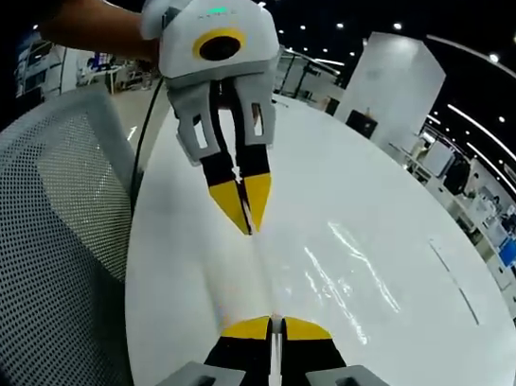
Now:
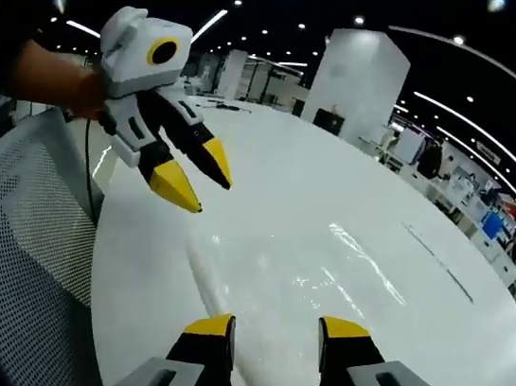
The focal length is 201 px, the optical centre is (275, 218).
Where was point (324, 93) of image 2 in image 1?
[359, 94]
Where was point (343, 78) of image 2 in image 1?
[379, 82]
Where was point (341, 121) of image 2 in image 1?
[374, 125]
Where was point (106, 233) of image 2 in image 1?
[144, 213]
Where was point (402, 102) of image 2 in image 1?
[435, 113]
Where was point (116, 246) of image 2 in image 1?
[155, 227]
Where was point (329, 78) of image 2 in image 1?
[365, 80]
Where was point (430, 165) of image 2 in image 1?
[457, 181]
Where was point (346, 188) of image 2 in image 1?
[375, 195]
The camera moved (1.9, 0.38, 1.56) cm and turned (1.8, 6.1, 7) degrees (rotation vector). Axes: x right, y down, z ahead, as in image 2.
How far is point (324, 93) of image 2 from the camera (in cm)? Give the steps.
In image 1: (359, 94)
Lens distortion: too large to triangulate
Depth ≈ 236.9 cm
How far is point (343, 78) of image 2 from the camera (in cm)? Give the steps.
In image 1: (379, 82)
Lens distortion: too large to triangulate
Depth ≈ 206.1 cm
